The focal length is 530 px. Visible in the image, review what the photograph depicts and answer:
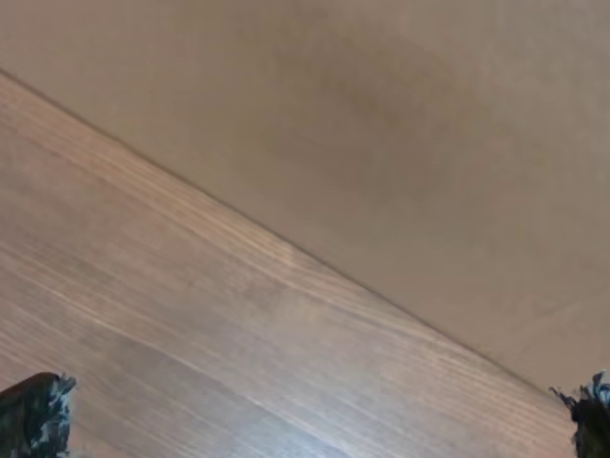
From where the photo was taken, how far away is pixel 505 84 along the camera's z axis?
32.7cm

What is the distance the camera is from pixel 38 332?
0.481m

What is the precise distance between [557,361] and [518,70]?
1.120 ft

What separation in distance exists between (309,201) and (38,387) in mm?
432

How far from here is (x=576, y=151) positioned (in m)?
0.338

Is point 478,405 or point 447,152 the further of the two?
point 478,405

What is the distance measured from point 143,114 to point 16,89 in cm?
16.6

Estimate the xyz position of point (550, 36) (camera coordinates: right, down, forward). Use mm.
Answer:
(141, -110, 291)

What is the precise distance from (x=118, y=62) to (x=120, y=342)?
259mm

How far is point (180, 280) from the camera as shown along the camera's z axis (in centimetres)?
53.6

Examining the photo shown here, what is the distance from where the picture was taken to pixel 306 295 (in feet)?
1.855

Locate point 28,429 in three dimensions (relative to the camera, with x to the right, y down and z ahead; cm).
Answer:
(-4.4, 3.2, 8.5)

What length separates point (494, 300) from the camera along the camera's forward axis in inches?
19.64

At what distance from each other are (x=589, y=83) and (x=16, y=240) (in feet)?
1.644

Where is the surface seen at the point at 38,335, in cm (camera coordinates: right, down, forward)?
(-23.7, 9.5, 48.0)

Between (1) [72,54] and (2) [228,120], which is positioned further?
(1) [72,54]

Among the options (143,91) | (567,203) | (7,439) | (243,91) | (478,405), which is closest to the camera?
(7,439)

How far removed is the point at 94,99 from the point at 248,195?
0.616ft

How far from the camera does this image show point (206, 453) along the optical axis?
47.2cm

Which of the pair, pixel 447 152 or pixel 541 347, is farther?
pixel 541 347

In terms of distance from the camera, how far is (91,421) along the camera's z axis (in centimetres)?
46.1

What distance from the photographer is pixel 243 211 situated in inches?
23.03

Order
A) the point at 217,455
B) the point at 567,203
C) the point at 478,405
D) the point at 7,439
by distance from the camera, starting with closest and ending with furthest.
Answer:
the point at 7,439 < the point at 567,203 < the point at 217,455 < the point at 478,405
